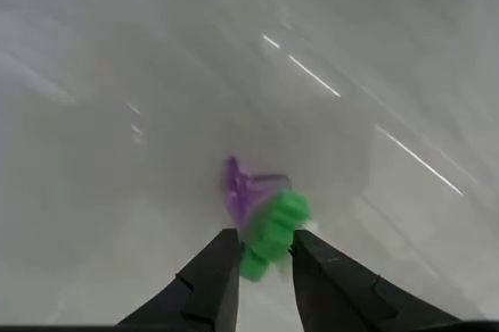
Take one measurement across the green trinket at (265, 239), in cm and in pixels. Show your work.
True size ≈ 3.3 cm
Edge pixels: (243, 276), (295, 193)
Apparent size = √((295 − 243)² + (276 − 193)²) = 98 px
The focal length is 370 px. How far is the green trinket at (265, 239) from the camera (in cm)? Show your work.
Distance from the camera = focal length × true size / apparent size = 370 × 3.3 / 98 = 12.5 cm
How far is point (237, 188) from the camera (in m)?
0.125
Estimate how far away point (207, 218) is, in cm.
12.8
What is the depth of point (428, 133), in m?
0.124
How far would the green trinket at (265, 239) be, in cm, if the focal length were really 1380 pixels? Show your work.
Distance from the camera = focal length × true size / apparent size = 1380 × 3.3 / 98 = 46.5 cm
